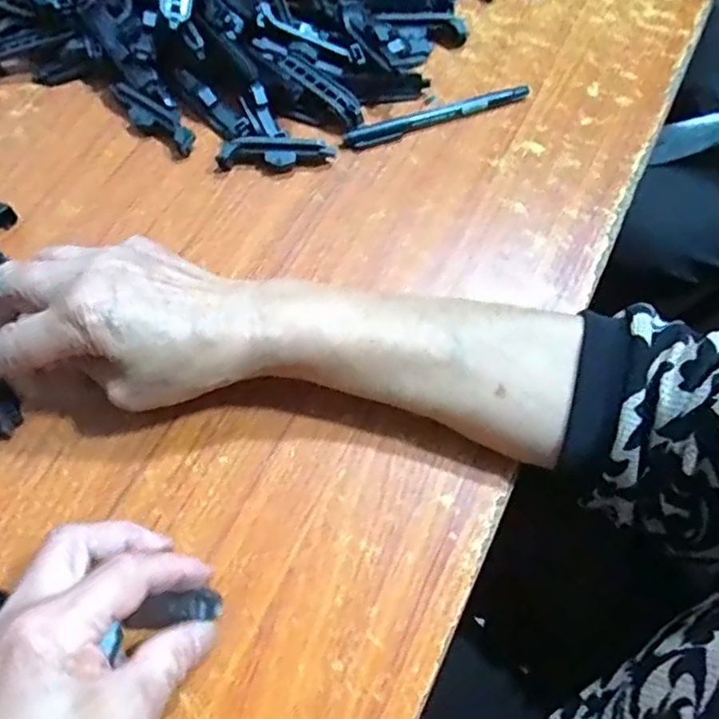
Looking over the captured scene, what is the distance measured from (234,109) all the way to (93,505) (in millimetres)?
271

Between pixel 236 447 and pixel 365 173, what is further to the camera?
pixel 365 173

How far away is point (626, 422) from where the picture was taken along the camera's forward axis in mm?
299

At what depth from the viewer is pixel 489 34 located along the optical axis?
484 millimetres

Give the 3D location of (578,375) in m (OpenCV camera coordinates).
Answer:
(0.107, 0.008, 0.311)

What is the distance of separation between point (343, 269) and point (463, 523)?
0.165m

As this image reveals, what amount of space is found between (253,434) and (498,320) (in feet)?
0.473

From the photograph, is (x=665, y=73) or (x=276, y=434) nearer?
(x=276, y=434)

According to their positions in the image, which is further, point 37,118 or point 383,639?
point 37,118

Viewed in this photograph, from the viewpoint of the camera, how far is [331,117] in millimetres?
437

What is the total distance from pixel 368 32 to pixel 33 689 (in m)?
0.417

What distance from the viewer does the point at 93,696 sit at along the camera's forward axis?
0.231 meters

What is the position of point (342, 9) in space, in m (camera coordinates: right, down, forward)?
(-0.012, -0.247, 0.450)

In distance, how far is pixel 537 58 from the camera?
1.559 ft

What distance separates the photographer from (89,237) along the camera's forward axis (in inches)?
15.74

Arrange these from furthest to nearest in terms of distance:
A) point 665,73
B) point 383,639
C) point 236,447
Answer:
point 665,73 → point 236,447 → point 383,639

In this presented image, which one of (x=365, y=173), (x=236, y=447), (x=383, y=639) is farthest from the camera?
(x=365, y=173)

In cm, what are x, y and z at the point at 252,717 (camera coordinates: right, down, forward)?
(-4.9, 16.4, 29.2)

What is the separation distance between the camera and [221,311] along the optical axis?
311 millimetres

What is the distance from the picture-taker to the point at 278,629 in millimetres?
308

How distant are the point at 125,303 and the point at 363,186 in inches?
7.45

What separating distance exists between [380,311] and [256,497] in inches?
4.61

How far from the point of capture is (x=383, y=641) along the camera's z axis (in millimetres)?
307
